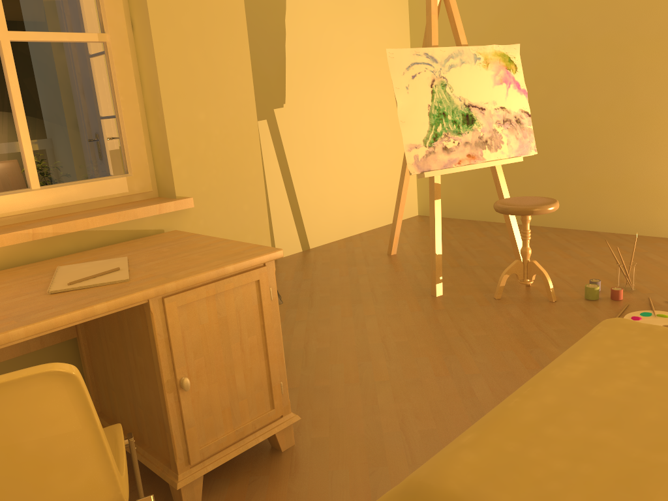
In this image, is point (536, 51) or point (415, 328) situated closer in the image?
point (415, 328)

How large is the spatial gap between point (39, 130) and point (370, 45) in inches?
140

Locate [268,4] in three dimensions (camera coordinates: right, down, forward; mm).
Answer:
(-485, -1822, 4279)

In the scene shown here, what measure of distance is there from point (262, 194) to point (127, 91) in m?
0.73

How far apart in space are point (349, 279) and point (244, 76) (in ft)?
5.80

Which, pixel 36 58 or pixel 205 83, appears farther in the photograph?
pixel 205 83

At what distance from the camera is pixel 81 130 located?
7.30ft

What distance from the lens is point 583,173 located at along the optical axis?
182 inches

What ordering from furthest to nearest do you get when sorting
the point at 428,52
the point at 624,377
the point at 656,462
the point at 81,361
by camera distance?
the point at 428,52, the point at 81,361, the point at 624,377, the point at 656,462

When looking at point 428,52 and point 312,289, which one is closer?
point 428,52

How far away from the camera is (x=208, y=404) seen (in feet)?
5.82

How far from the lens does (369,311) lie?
10.8ft

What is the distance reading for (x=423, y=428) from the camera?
209cm

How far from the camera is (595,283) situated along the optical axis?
3.30 metres

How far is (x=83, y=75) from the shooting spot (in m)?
2.21

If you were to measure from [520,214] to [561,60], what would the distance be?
210 centimetres

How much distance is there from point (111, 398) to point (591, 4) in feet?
13.9

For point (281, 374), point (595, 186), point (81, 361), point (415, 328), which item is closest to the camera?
point (281, 374)

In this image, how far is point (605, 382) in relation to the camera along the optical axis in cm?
146

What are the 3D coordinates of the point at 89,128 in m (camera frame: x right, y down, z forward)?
(-0.95, -0.47, 2.24)

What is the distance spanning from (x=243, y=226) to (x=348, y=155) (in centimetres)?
259

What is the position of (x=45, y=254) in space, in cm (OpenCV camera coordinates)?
(-102, 1, 204)

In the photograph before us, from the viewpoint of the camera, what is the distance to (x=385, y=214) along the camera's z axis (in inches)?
217
